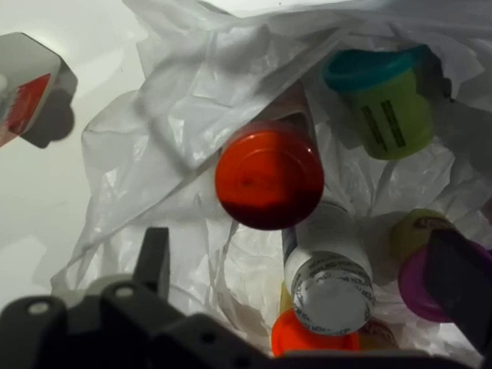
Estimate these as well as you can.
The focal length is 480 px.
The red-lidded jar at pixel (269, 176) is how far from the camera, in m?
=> ~0.189 metres
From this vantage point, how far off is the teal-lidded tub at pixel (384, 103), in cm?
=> ~23.9 centimetres
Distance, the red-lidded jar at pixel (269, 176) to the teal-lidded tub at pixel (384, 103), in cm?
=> ~8.9 centimetres
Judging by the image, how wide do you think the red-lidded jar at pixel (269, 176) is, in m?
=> ~0.040 metres
